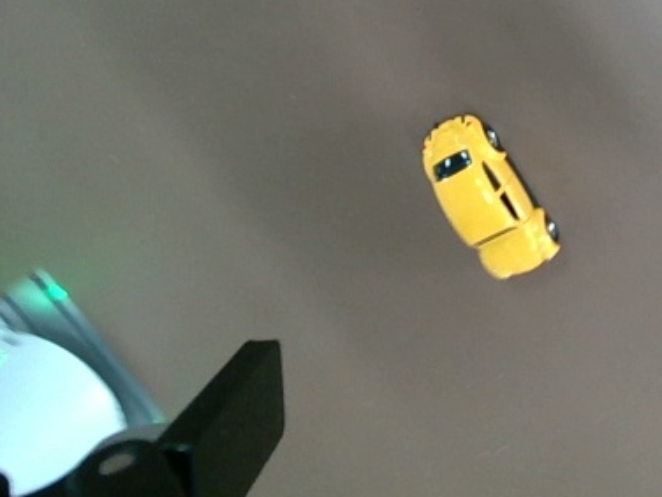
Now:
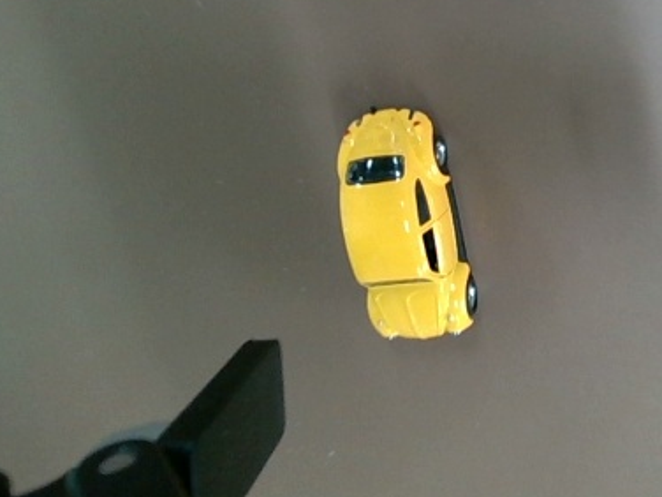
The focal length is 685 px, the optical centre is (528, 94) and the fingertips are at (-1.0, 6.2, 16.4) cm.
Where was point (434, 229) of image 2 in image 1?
[506, 191]
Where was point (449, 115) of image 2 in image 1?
[491, 109]
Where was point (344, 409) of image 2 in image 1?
[494, 340]
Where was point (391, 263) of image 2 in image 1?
[486, 225]
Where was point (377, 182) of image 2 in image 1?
[456, 173]
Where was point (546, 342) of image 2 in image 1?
[618, 244]
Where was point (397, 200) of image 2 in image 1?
[473, 180]
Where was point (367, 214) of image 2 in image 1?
[457, 197]
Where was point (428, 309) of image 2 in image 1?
[524, 248]
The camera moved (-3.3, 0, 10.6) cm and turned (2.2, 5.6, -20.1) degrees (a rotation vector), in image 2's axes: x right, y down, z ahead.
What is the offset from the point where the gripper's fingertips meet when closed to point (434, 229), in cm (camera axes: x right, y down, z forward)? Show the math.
In image 1: (506, 191)
Lens distortion: small
Corrected for the turn = (506, 191) rotated by (-2.2, -5.6, 20.1) degrees = (402, 193)
Disparity in y = 193 - 229 = -36 px
Pixels from centre = 193 - 94 = 99 px
Depth = (focal length * move down - pixels from centre * move ahead) / disparity = (685 * 0 - 99 * 10.6) / (-36) = (0 - 1049.4) / (-36) = -1049.4 / (-36) = 29.2 cm
Right of the camera = (x - centre x) * depth / focal length = (434 - 528) * 29.2 / 685 = -4.0 cm
Down from the camera = (y - centre y) * depth / focal length = (229 - 94) * 29.2 / 685 = 5.8 cm
Offset = (right, down, depth) - fingertips = (-4.0, 5.8, 29.2) - (-1.0, 6.2, 16.4) = (-3.0, -0.4, 12.8) cm
Between the fingers? no
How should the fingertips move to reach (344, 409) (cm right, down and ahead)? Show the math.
In image 1: (494, 340)
Lens distortion: small
Corrected for the turn = (494, 340) rotated by (-2.2, -5.6, 20.1) degrees = (337, 334)
Disparity in y = 334 - 409 = -75 px
Pixels from centre = 334 - 94 = 240 px
Depth = (focal length * move down - pixels from centre * move ahead) / disparity = (685 * 0 - 240 * 10.6) / (-75) = (0 - 2544) / (-75) = -2544 / (-75) = 33.9 cm
Right of the camera ~ -9.2 cm
Down from the camera ~ 15.8 cm
Offset = (right, down, depth) - fingertips = (-9.2, 15.8, 33.9) - (-1.0, 6.2, 16.4) = (-8.2, 9.6, 17.5) cm
Between the fingers? no
